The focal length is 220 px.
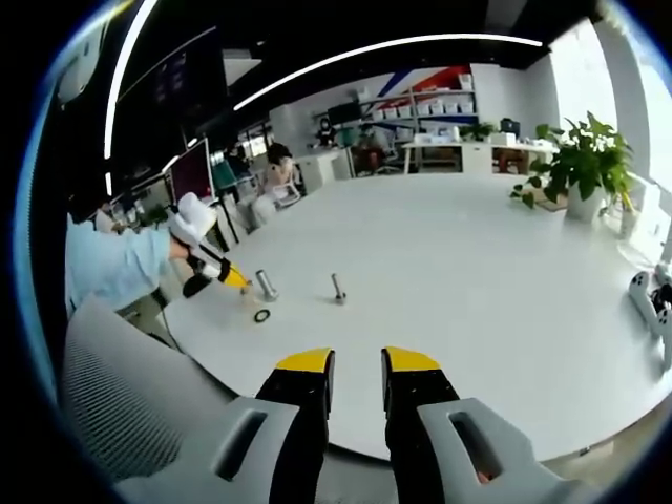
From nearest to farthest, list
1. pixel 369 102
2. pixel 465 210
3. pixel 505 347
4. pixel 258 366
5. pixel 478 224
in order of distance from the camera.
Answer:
1. pixel 505 347
2. pixel 258 366
3. pixel 478 224
4. pixel 465 210
5. pixel 369 102

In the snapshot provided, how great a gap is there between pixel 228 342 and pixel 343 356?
0.729 feet

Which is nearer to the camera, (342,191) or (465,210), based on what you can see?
(465,210)

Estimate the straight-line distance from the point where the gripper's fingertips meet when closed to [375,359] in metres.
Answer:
0.173

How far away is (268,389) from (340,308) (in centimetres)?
30.9

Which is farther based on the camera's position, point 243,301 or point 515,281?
point 243,301

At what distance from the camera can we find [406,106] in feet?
14.661

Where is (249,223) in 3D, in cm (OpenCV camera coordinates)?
(-117.4, -32.0, 237.2)

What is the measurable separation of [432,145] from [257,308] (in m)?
3.034

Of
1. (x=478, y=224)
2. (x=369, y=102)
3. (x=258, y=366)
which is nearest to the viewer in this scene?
(x=258, y=366)

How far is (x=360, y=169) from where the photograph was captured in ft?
14.674

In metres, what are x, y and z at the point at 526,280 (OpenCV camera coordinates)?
(0.326, 0.056, 0.315)

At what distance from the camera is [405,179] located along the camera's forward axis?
1063 millimetres

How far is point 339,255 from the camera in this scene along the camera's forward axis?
53.0 cm

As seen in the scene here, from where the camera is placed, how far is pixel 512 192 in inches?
22.41

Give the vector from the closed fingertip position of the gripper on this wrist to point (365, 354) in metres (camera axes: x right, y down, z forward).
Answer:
(0.010, 0.088, 0.157)

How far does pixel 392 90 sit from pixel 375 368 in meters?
6.133

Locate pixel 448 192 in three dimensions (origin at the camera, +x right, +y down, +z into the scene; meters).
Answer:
(0.378, -0.224, 0.778)

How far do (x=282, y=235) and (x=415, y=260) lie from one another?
458 mm

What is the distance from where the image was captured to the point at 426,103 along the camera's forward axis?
422.6 centimetres

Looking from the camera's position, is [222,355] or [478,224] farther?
[478,224]

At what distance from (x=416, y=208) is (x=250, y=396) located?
0.671m

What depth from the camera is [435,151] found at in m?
4.356

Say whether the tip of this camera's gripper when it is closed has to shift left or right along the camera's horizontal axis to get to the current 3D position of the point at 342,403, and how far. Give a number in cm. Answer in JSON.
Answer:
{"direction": "left", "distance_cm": 2.1}

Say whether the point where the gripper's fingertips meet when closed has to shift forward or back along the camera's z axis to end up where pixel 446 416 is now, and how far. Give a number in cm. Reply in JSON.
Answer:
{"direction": "back", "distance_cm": 7.8}

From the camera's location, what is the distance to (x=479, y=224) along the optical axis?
529 millimetres

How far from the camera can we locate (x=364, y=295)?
0.391 meters
